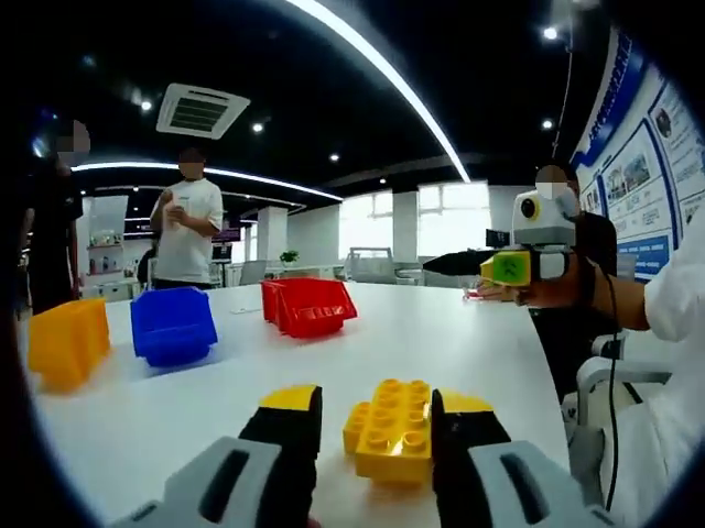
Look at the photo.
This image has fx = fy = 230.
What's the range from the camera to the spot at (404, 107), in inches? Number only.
91.2
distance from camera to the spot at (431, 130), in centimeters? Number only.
243.8
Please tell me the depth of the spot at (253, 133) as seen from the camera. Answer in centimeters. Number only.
249.0
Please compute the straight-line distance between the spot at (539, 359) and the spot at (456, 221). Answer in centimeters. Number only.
456.8
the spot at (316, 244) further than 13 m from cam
no
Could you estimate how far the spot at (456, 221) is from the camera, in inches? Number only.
169.0
